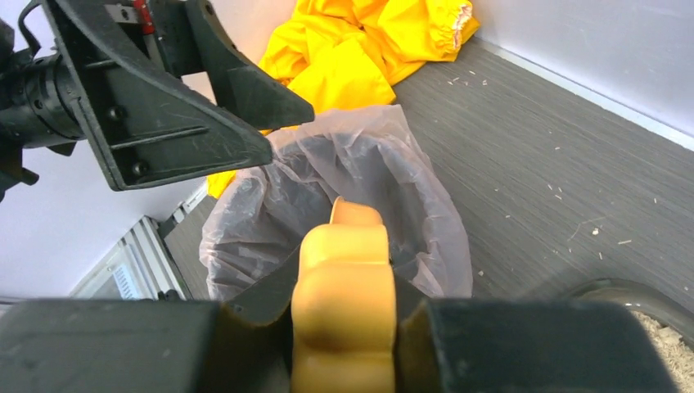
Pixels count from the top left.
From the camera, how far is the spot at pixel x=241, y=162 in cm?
18.5

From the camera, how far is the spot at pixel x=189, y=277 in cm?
70.5

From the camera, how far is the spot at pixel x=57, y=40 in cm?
15.6

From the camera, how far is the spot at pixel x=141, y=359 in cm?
3.5

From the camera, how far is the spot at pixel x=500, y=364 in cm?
3.4

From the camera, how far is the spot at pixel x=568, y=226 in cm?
47.1

